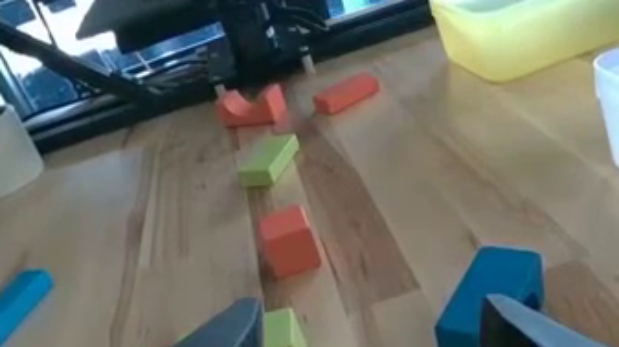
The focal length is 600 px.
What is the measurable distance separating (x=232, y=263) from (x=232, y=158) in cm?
17.1

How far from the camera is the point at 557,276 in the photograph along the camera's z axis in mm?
305

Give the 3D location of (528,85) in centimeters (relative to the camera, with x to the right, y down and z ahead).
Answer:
(18.9, -7.6, 51.8)

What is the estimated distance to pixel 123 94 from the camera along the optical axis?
71.2 centimetres

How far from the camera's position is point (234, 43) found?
2.346 feet

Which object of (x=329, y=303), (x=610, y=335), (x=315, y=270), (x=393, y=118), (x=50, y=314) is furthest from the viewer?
(x=393, y=118)

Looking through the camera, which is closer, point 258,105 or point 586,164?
point 586,164

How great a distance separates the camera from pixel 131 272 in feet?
1.402

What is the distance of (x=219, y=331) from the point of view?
0.089 m

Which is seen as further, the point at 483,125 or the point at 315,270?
the point at 483,125

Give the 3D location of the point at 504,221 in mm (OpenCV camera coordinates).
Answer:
(119, 29, 361)

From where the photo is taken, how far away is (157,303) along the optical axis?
384 mm

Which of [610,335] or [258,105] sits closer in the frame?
[610,335]

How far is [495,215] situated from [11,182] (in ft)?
1.663

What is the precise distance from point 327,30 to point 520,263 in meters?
0.538

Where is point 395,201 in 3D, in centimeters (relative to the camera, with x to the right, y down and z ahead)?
(6.0, 2.0, 41.4)

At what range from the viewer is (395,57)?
0.676m

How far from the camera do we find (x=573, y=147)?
1.345 ft

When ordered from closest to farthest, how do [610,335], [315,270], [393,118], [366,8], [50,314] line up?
[610,335]
[315,270]
[50,314]
[393,118]
[366,8]

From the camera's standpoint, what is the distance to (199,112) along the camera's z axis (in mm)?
699

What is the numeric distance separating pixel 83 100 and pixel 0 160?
188mm

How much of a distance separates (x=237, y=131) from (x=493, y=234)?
0.328 m

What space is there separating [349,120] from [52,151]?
0.390 metres
